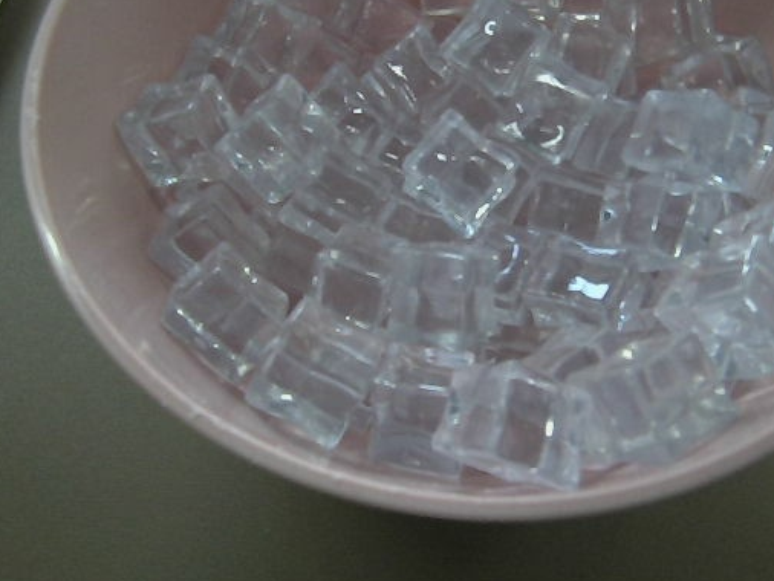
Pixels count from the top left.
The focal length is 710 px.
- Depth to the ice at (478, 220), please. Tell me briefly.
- From the lens, the ice at (478, 220) is about 19.2 centimetres away.
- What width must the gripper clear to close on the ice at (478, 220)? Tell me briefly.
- A gripper closing on the ice at (478, 220) needs an opening of about 2.7 centimetres.
